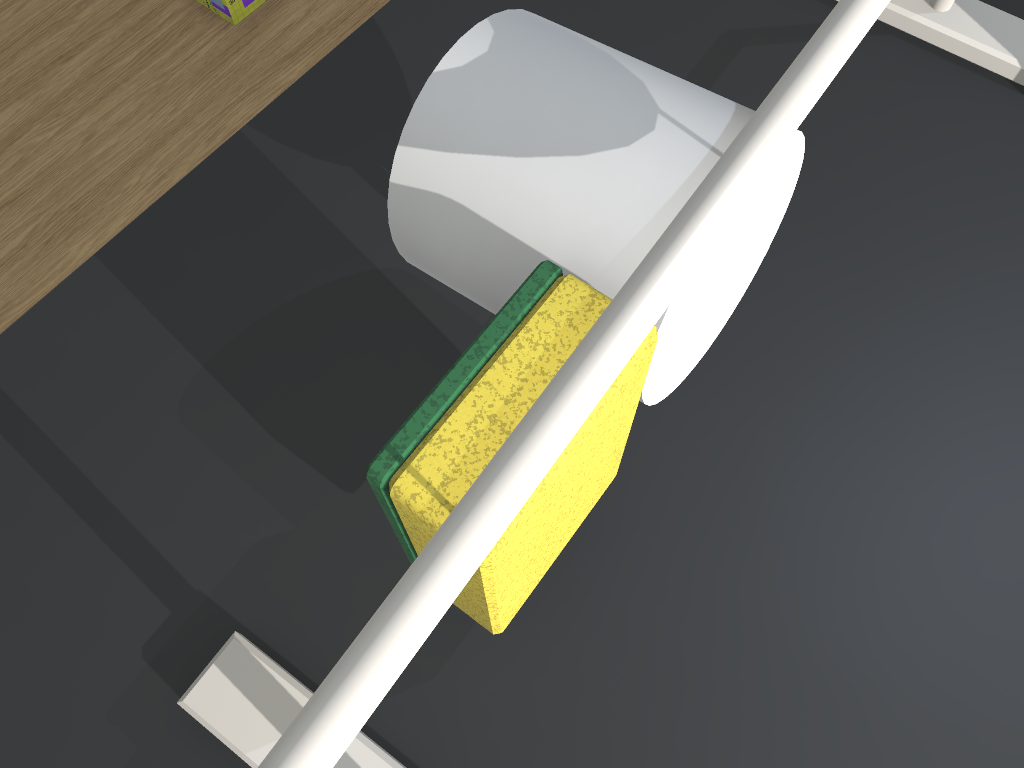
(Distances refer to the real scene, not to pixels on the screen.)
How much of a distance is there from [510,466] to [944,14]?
1.290 feet

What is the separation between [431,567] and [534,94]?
0.136 m

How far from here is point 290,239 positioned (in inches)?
15.52

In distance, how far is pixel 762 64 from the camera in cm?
43.3

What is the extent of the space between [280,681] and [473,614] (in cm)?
8.0

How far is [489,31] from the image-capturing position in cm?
24.6

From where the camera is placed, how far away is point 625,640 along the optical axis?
31.9cm

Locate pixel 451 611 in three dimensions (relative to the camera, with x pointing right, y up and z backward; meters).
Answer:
(-0.023, -0.085, -0.325)

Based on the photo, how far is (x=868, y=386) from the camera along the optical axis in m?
0.360

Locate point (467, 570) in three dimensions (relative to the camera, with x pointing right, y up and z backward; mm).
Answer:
(-8, -35, -160)

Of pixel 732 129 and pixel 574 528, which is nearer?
pixel 732 129

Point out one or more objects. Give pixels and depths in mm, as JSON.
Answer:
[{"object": "sponge", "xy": [485, 420], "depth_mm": 201}]

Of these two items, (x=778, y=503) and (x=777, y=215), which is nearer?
(x=777, y=215)

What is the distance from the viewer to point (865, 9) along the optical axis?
0.214 meters

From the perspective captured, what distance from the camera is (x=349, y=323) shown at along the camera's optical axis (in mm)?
376

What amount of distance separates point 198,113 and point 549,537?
1.465m

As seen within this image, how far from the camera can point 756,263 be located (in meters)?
0.284

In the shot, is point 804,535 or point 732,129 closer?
point 732,129
